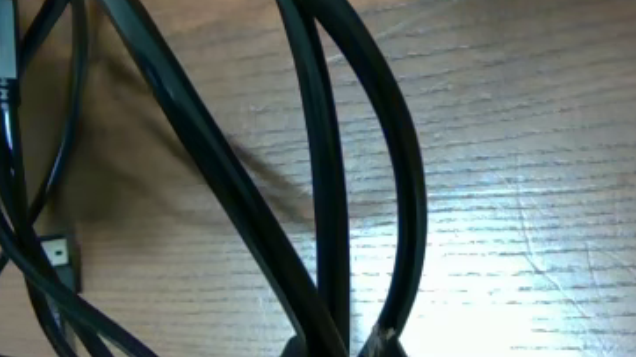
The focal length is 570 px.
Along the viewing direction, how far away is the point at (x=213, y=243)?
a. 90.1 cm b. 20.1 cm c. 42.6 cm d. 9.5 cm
b.
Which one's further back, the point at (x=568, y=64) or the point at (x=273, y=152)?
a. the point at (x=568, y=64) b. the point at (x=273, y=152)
b.
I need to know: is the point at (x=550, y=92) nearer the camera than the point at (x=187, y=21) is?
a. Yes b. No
a.
